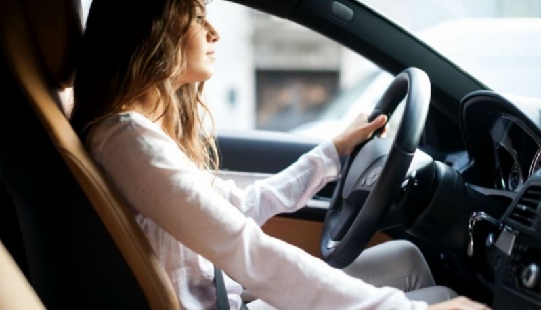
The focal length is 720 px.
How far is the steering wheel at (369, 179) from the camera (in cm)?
135.2
